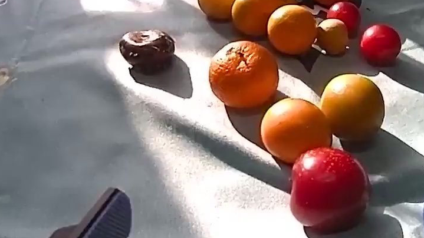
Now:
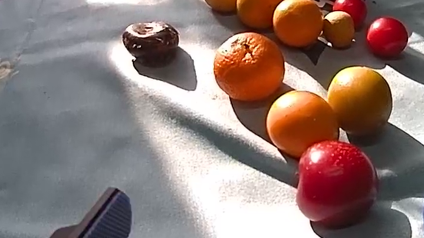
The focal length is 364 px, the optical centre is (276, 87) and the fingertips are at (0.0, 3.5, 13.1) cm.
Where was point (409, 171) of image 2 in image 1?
[401, 177]
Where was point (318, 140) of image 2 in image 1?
[311, 146]
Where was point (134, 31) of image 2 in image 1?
[130, 39]
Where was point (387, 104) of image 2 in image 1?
[379, 111]
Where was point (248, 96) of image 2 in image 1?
[243, 103]
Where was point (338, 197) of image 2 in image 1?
[331, 203]
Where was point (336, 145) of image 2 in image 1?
[328, 151]
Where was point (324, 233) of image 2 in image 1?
out of view
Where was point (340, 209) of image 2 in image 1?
[332, 214]
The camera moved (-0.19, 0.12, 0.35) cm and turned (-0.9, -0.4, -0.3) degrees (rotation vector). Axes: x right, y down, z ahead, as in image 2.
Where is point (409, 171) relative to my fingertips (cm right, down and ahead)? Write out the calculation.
Same point in image 1: (401, 177)
Lens distortion: too large to triangulate
Estimated depth ≈ 17.9 cm
Right of the camera ≈ 7.0 cm
Down from the camera ≈ 4.5 cm
Offset = (right, down, depth) - fingertips = (7.0, 4.5, 17.9) - (0.0, 3.5, 13.1) = (7.0, 1.0, 4.8) cm
Is that point where the fingertips would close? no
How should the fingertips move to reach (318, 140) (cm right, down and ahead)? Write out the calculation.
Same point in image 1: (311, 146)
Lens distortion: small
With the camera's turn undone = (311, 146) rotated by (0.9, 0.4, 0.3) degrees = (313, 140)
Parallax in x = 313 - 318 = -5 px, too small to triangulate
Estimated depth ≈ 18.3 cm
Right of the camera = (x - centre x) × depth / focal length = (318 - 276) × 18.3 / 364 = 2.1 cm
Down from the camera = (y - centre y) × depth / focal length = (140 - 87) × 18.3 / 364 = 2.7 cm
Offset = (right, down, depth) - fingertips = (2.1, 2.7, 18.3) - (0.0, 3.5, 13.1) = (2.1, -0.8, 5.2) cm
Is that point where the fingertips would close? no
